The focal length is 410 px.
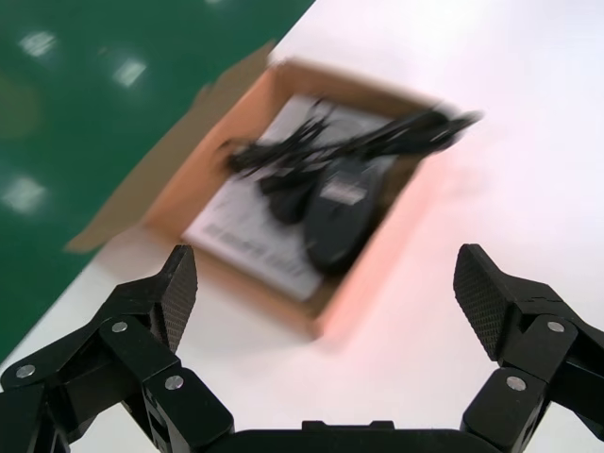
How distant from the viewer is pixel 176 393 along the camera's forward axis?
8.2 centimetres

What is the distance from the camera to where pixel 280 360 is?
0.330m

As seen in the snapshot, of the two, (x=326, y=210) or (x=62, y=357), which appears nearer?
(x=62, y=357)

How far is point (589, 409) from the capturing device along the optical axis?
0.325 ft

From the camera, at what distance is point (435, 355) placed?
0.314 meters

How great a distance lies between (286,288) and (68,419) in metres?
0.264

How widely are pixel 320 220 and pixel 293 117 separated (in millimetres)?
147

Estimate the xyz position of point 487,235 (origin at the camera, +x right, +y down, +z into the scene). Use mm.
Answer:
(158, 8, 349)

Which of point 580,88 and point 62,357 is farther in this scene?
point 580,88

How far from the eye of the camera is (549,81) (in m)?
0.406

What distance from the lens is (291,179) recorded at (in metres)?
0.396

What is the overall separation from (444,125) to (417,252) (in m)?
0.125

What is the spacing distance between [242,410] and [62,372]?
0.250 metres

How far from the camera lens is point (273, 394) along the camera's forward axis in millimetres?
319

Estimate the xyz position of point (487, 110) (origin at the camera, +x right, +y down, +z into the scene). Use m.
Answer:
(0.183, -0.114, 0.404)

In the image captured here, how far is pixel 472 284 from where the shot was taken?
142 mm

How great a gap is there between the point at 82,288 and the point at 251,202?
0.182 m

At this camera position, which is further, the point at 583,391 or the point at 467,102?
the point at 467,102

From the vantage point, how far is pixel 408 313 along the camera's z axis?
33.1cm

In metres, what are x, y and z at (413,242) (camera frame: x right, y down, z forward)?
(0.098, 0.014, 0.358)

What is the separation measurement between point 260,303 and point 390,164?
17.6 centimetres
